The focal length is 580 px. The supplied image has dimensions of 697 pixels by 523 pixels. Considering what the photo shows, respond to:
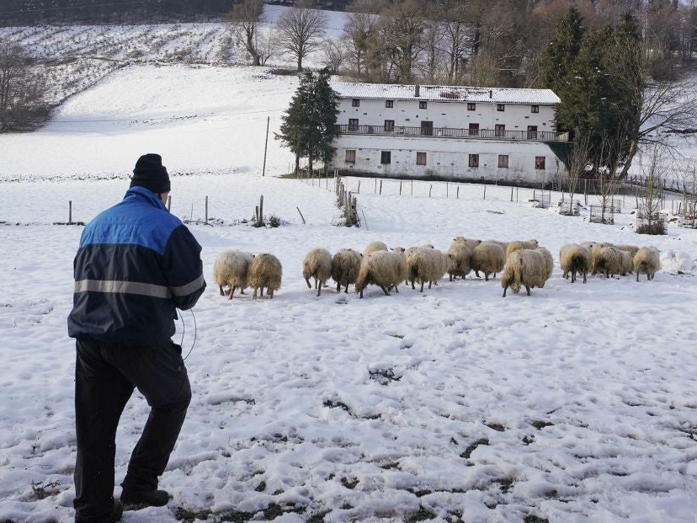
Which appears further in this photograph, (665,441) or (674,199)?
(674,199)

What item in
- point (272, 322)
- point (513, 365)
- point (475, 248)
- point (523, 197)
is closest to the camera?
point (513, 365)

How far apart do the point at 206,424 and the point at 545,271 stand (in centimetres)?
888

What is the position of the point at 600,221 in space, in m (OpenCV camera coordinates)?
(12.40, -2.03, 28.15)

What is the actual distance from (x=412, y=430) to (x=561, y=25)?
57.1 meters

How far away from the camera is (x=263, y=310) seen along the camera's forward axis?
10665 millimetres

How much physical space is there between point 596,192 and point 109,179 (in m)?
35.9

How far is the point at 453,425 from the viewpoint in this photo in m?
6.04

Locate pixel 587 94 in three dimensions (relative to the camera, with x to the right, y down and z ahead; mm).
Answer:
(19800, -13860, 46656)

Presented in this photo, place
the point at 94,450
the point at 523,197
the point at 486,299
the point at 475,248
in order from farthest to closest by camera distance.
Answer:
the point at 523,197 > the point at 475,248 > the point at 486,299 > the point at 94,450

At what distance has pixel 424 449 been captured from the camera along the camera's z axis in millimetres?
5517

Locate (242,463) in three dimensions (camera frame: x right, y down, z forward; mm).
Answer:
(-918, 1732, 5154)

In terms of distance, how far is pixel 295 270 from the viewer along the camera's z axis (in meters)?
14.9

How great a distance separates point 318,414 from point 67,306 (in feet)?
20.1

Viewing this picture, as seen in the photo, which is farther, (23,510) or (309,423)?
(309,423)

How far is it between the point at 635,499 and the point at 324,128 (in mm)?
44263

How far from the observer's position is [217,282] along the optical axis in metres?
11.7

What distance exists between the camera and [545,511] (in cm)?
452

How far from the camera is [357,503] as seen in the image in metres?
4.57

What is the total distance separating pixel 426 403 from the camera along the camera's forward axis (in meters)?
6.60

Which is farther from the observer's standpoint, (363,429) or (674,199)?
(674,199)

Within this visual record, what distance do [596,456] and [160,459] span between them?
384 cm

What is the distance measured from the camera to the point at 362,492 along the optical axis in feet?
15.5
